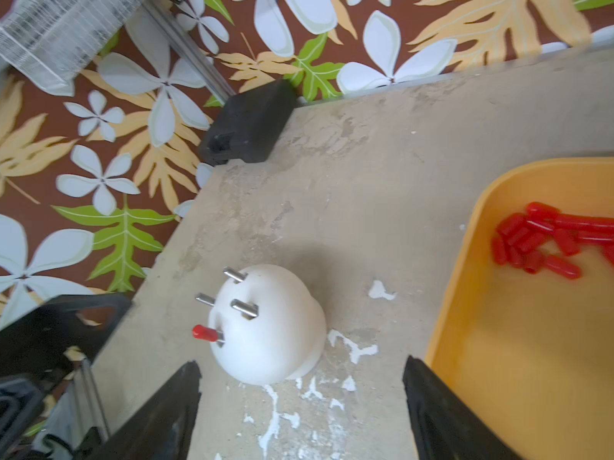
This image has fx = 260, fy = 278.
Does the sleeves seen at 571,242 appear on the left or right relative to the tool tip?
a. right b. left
a. right
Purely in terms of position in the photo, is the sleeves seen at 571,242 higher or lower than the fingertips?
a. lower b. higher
b. higher
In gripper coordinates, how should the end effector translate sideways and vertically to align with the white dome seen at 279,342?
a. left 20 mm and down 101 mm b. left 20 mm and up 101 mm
a. left 20 mm and down 101 mm
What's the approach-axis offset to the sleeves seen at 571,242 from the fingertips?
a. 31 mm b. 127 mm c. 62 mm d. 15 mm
b. 127 mm
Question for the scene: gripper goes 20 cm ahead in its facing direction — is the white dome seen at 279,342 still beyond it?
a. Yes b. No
b. No
